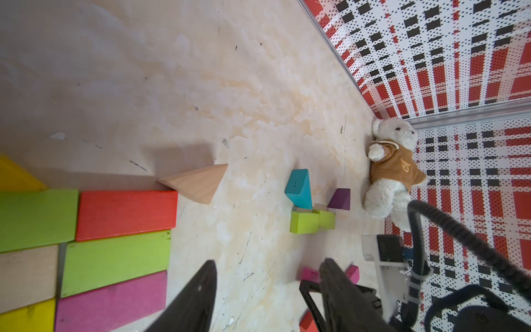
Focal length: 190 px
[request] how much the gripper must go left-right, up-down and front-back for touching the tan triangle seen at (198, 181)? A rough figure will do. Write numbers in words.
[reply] Left by six centimetres, up by zero centimetres, forward by seven centimetres.
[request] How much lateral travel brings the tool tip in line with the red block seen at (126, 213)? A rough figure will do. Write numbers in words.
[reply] Left by ten centimetres.
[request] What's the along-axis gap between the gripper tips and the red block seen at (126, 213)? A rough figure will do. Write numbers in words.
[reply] Four centimetres.
